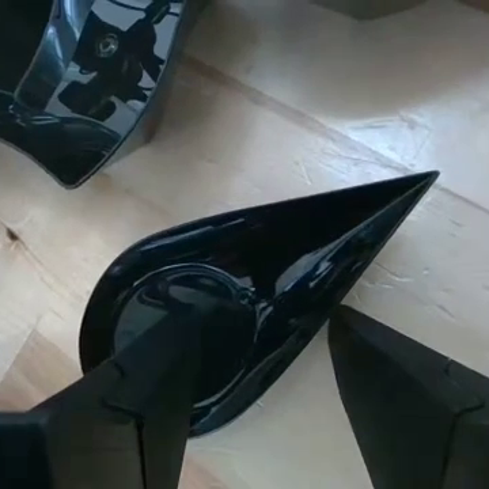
Query: wrist cam: the teardrop plate at (250, 291) above or below the jaws' center line, how far
Result: 1.1cm up
Query: Tell me the sideways distance I'd have to cover to line up with the teardrop plate at (250, 291).
Result: 0.4cm to the left
